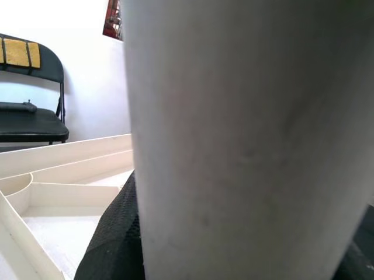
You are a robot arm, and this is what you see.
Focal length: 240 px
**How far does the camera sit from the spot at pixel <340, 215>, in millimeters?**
56 millimeters.

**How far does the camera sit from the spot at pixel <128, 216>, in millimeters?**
65 millimeters.

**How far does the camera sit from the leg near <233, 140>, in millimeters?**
45 millimeters.

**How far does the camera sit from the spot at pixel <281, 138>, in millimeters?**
44 millimeters.

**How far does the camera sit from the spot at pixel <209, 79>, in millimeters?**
42 millimeters.

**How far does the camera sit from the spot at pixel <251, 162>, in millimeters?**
46 millimeters.

